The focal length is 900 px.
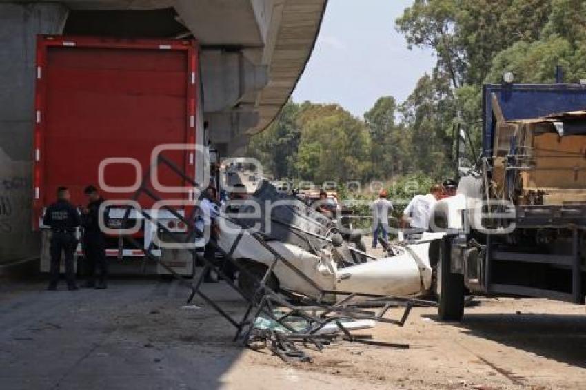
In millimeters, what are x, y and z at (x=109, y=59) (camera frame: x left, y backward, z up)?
(3036, -14914, 2239)

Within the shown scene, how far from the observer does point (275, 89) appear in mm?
42375

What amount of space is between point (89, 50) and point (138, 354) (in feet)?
26.1

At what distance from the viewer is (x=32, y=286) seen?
1438cm

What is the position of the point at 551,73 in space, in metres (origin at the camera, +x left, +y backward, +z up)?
(-11.16, -38.91, 5.25)

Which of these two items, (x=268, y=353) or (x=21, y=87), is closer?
(x=268, y=353)

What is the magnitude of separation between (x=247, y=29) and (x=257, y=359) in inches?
583

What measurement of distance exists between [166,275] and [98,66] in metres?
3.75

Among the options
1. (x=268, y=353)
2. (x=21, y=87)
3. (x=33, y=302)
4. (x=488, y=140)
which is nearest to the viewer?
(x=268, y=353)

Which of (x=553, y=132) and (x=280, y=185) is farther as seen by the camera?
(x=280, y=185)

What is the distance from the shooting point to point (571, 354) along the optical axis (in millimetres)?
8875

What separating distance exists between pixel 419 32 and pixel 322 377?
56958 millimetres

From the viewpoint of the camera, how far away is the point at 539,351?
9023mm

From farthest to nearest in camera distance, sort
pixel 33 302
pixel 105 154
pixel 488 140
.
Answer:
pixel 105 154, pixel 33 302, pixel 488 140

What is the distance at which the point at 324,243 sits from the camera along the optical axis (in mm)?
12328

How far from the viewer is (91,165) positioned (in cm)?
1477

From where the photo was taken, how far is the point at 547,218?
8.29 metres

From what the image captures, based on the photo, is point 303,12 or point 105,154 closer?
point 105,154

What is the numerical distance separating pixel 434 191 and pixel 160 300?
5487 millimetres

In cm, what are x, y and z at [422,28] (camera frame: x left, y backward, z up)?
(-891, -6184, 1141)

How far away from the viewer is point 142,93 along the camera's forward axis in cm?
1494

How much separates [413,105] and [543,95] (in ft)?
196

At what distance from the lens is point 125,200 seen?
1460cm
